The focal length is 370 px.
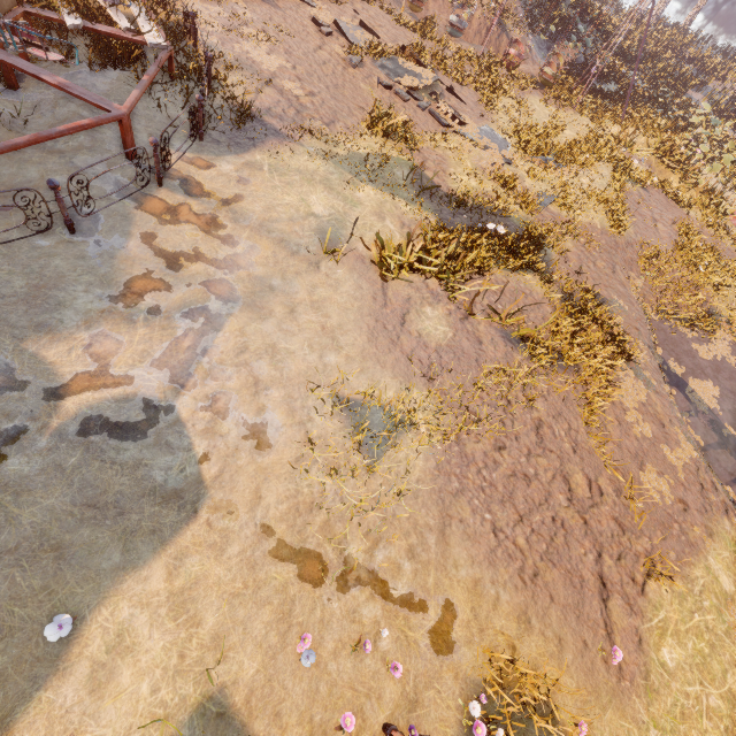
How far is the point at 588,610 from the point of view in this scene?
577 cm

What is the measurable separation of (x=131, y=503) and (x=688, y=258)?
1847 cm

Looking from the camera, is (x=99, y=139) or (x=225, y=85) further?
(x=225, y=85)

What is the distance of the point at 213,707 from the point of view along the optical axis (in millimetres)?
3895

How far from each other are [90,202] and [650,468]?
12.2 meters

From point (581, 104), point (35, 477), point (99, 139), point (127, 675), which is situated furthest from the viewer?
point (581, 104)

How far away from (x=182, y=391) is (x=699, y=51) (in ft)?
193

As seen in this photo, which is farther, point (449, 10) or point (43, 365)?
point (449, 10)

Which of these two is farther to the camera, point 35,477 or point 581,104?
point 581,104

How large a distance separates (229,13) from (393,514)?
51.5 feet

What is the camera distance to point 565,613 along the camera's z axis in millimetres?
5625

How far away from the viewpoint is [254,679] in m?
4.12

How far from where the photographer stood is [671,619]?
20.2ft

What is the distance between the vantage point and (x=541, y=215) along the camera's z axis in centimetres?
1216

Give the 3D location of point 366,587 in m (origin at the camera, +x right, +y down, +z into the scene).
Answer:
(-0.02, 2.96, 4.97)

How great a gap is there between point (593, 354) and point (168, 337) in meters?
9.37

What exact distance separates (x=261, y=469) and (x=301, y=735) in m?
2.95

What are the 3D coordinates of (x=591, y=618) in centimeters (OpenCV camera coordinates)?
(348, 389, 572)

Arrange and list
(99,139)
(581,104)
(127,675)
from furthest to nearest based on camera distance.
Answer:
(581,104)
(99,139)
(127,675)

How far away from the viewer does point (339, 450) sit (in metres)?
5.77

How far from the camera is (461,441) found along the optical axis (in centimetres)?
662

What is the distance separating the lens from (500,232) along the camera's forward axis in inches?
422

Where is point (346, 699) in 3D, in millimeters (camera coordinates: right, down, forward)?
(-247, 3846, 4266)
